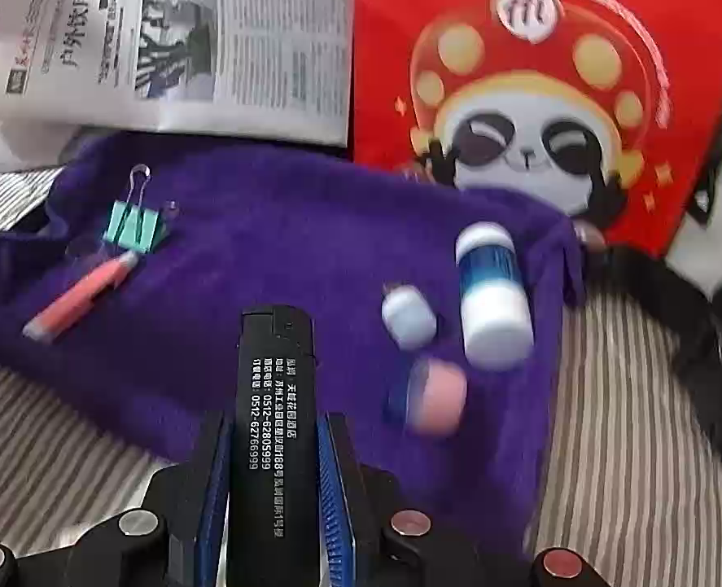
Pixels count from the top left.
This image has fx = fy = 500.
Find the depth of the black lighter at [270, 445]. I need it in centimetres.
11.3 cm.
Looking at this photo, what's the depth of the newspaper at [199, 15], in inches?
Approximately 11.5 in.
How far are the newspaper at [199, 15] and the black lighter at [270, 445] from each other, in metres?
It comes to 0.300 m.
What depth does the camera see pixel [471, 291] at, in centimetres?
It's about 25.2 cm away.
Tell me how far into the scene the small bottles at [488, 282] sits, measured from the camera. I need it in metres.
It's about 0.248 m away.
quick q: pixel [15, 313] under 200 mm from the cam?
no
